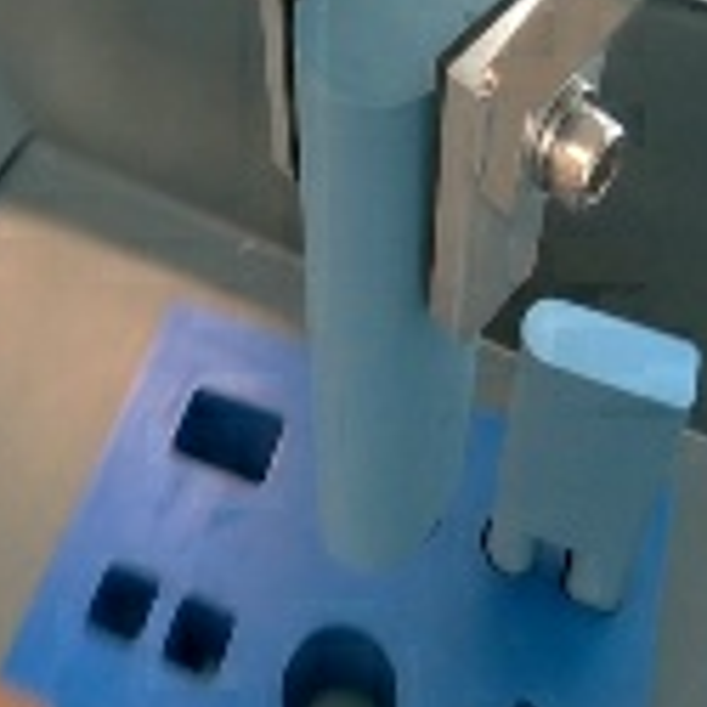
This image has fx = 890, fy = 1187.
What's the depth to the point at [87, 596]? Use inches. 13.4
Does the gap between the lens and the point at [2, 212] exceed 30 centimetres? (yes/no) yes
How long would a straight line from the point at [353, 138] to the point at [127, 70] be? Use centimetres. 39.0
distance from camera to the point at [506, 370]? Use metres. 0.449
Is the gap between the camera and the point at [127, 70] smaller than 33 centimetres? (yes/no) no
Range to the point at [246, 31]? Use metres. 0.440
